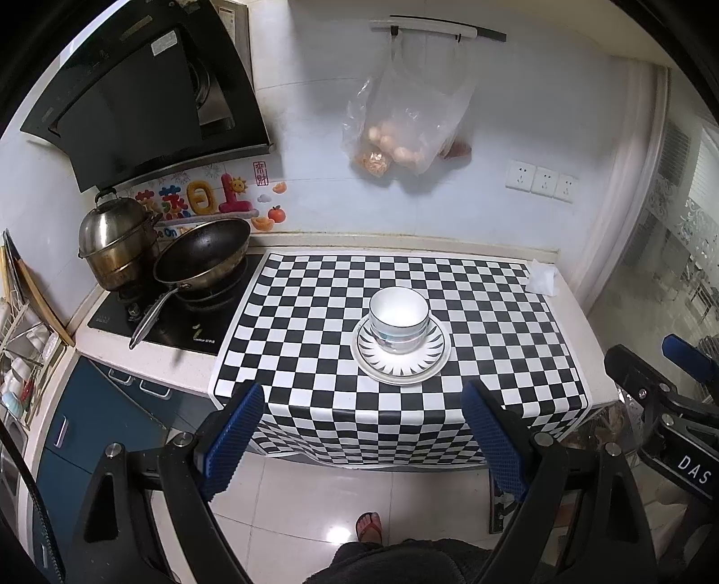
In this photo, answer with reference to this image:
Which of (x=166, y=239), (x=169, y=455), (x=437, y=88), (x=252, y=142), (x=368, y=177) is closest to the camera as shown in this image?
(x=169, y=455)

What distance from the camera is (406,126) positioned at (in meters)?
0.551

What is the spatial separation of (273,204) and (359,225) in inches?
11.17

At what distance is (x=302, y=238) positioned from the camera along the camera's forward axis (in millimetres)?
880

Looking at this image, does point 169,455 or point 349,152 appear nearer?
point 169,455

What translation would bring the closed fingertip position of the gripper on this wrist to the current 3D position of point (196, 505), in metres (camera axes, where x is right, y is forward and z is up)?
(-0.042, -0.084, -0.017)

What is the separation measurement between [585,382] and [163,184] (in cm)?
143.0

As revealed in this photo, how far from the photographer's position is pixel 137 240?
0.611 meters

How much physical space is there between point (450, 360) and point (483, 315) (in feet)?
0.588

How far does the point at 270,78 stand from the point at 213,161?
11.11 inches

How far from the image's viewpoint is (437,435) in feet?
1.735

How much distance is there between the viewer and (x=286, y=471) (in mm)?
1034

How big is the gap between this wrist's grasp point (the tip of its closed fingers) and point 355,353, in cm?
41.8

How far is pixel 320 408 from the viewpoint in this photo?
1.638 feet

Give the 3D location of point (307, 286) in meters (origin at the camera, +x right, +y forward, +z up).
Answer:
(-0.151, 0.747, 0.045)

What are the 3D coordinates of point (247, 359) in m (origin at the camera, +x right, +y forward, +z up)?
(-0.259, 0.576, -0.127)

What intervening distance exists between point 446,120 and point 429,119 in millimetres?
40

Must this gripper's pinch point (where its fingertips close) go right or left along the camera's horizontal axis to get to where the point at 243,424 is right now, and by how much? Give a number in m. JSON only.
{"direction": "left", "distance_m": 0.045}

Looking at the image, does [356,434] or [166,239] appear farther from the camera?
[166,239]

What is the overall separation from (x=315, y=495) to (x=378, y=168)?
1231 mm

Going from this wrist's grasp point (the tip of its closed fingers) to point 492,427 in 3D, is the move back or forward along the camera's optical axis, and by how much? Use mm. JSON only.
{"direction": "back", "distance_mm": 46}

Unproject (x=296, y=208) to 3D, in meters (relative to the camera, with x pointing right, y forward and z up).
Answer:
(-0.206, 0.811, 0.298)

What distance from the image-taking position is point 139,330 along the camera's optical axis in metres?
0.414

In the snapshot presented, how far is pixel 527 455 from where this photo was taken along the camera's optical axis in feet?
0.211

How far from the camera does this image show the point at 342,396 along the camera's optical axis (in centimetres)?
51.7

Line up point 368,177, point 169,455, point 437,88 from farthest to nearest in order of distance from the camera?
1. point 368,177
2. point 437,88
3. point 169,455

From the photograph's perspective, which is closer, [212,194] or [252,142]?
[252,142]
